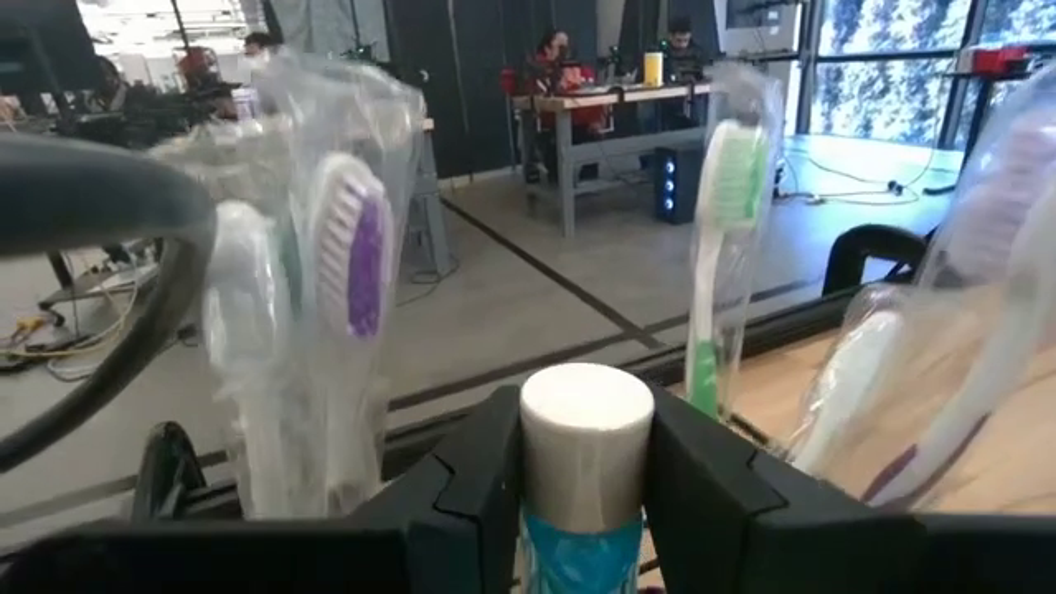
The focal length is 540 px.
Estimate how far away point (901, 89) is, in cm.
414.1
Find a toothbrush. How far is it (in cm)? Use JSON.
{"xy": [738, 149], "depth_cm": 14.9}
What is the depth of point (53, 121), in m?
2.55
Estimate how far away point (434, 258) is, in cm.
318.8
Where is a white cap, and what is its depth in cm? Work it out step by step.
Pixel: (584, 398)
Edge pixels: (586, 363), (586, 533)
Size in pixels = 533 - 363 = 170 px
Physical size ≈ 2.8 cm
Distance = focal length · physical size / size in pixels = 540 · 2.8 / 170 = 8.9 cm
